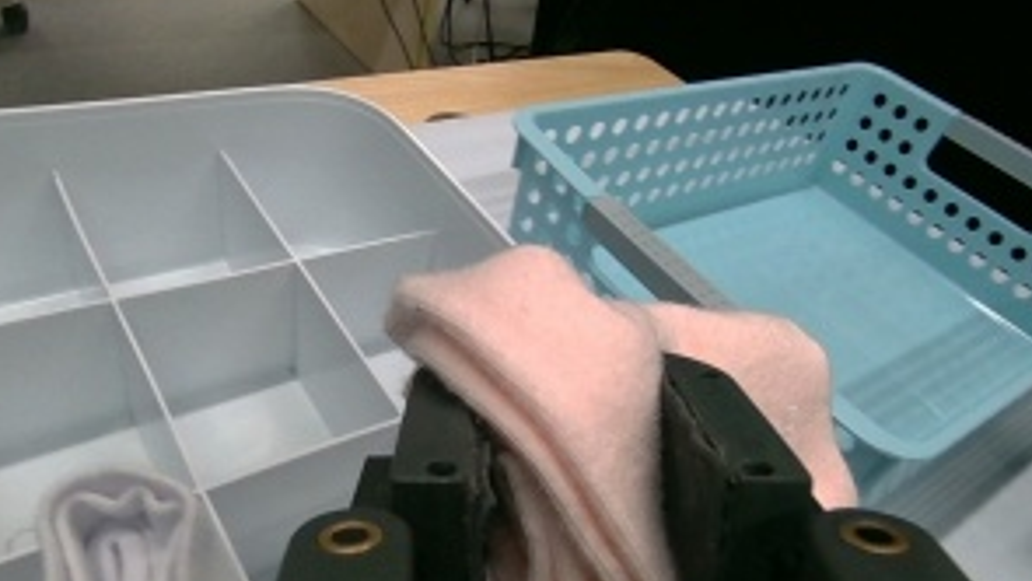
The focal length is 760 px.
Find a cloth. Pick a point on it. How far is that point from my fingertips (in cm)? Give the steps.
Where the fingertips would meet: at (552, 425), depth ≈ 11.4 cm
Cloth: at (117, 519), depth ≈ 16.6 cm
Ahead = object depth - fingertip depth = 16.6 - 11.4 = 5.2 cm
Right of the fingertips ≈ -9.1 cm
Down from the fingertips ≈ 2.4 cm
Straight-line distance = √(ahead² + right² + down²) = √(5.2² + (-9.1)² + 2.4²) = 10.8 cm
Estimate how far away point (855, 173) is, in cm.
49.3
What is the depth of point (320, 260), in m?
0.28
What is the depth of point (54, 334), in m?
0.23
